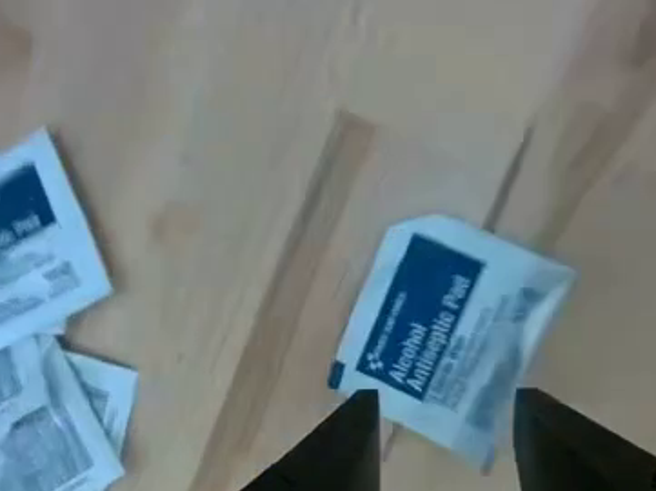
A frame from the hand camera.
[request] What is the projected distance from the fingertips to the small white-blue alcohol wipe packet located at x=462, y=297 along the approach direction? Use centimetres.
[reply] 4 cm
